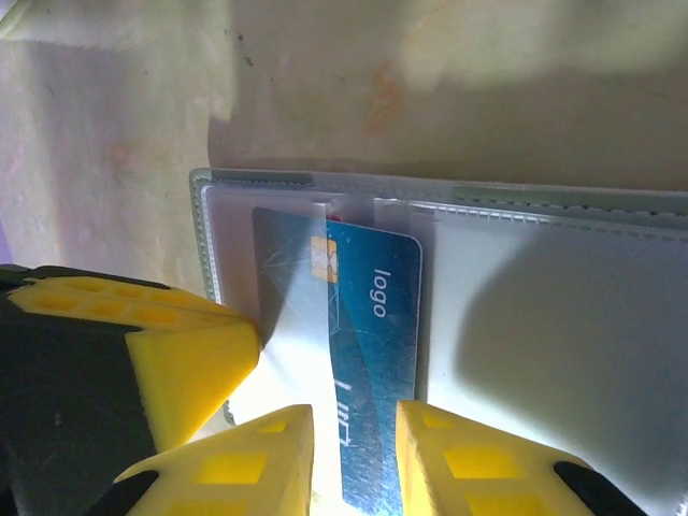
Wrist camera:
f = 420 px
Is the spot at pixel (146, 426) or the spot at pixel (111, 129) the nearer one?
spot at pixel (146, 426)
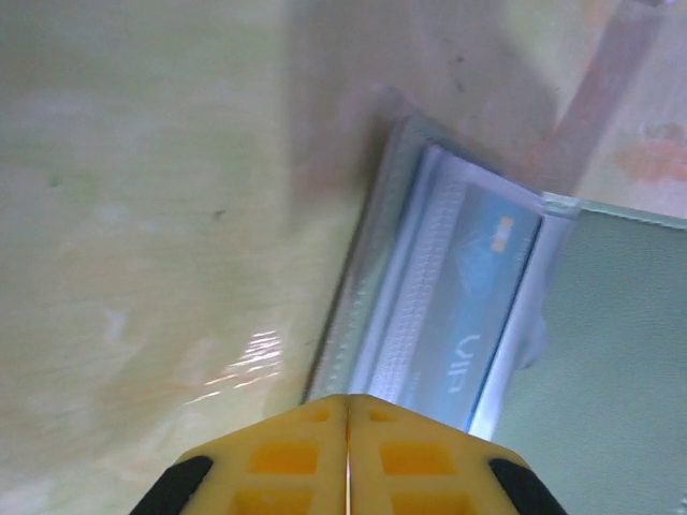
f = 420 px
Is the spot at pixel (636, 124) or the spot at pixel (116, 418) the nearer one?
spot at pixel (116, 418)
